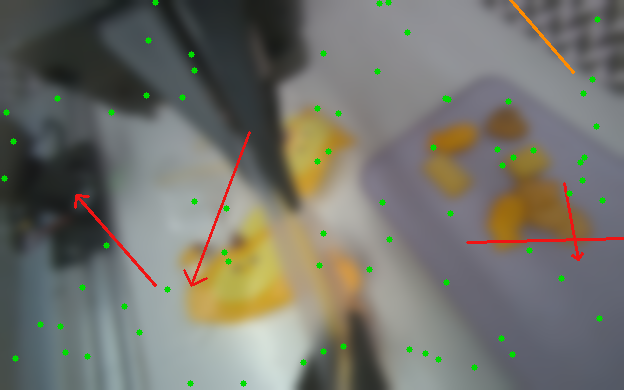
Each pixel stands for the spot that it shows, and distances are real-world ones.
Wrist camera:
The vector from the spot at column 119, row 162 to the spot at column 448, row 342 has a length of 523 mm.
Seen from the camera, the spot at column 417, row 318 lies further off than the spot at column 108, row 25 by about 166 mm.
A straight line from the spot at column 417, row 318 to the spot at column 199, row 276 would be 257 mm long.
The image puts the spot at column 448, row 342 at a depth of 227 mm.
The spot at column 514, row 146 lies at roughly 305 mm from the camera.
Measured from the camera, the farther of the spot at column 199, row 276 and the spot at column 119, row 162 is the spot at column 119, row 162.
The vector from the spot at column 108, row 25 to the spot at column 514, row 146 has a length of 411 mm.
